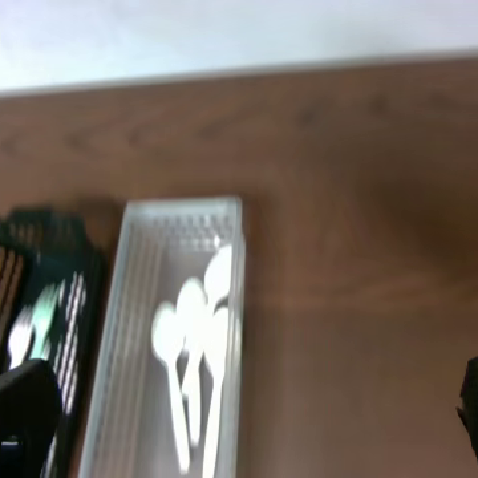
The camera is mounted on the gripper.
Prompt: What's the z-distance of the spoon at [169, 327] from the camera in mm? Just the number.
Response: 476

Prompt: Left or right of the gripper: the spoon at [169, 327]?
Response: left

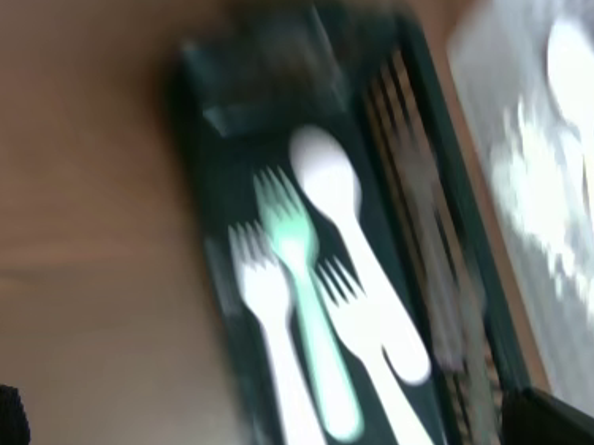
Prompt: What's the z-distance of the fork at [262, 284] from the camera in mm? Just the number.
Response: 303

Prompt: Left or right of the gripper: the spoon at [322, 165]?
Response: right

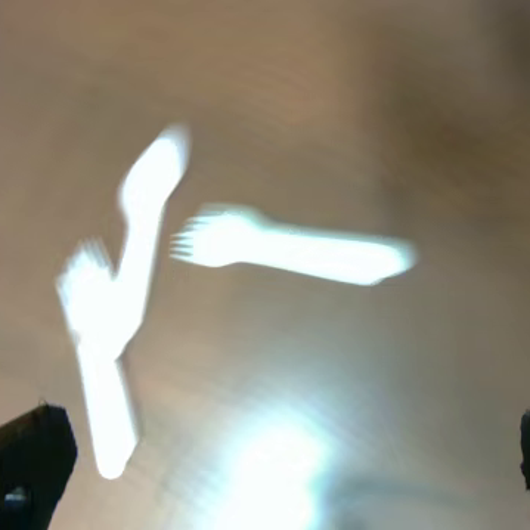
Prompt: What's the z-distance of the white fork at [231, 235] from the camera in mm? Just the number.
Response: 351

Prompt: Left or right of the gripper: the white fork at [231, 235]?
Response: left

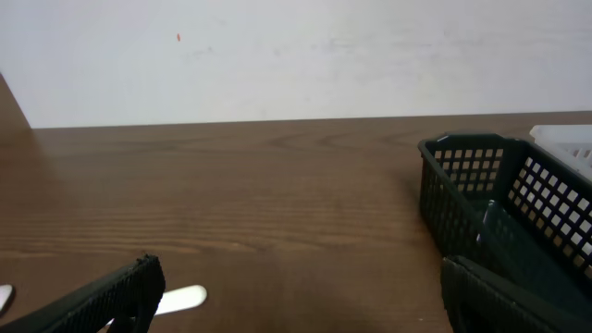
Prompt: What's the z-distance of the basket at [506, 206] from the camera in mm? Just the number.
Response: 355

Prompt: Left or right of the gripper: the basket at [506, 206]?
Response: right

